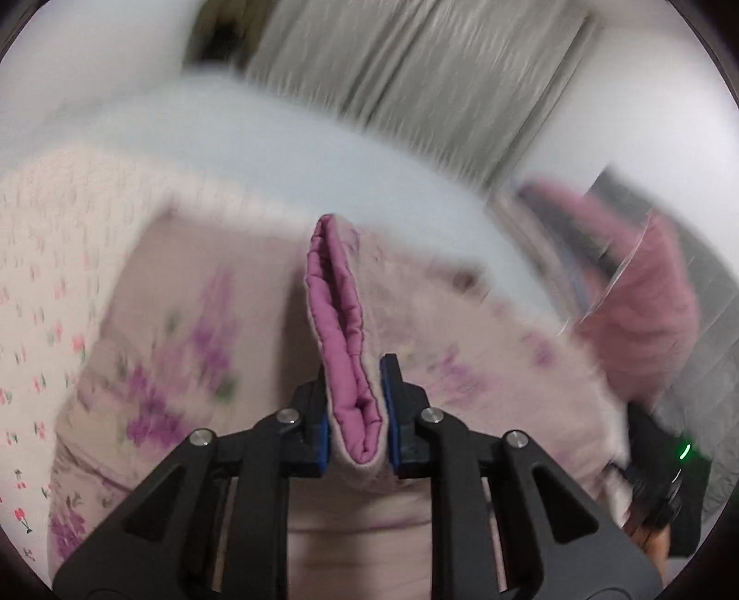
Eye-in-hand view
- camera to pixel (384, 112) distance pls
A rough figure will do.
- From the lens, pixel (384, 112) is about 170 cm away.
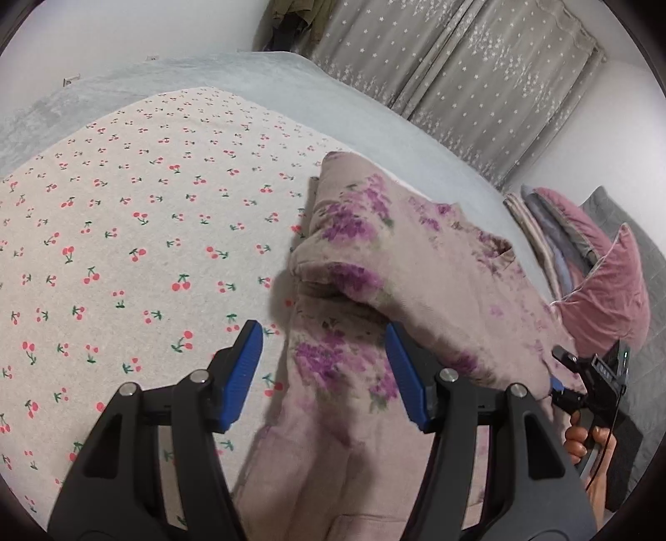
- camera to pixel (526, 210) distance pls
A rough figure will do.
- From the lens, pixel (526, 210) is about 91 cm away.
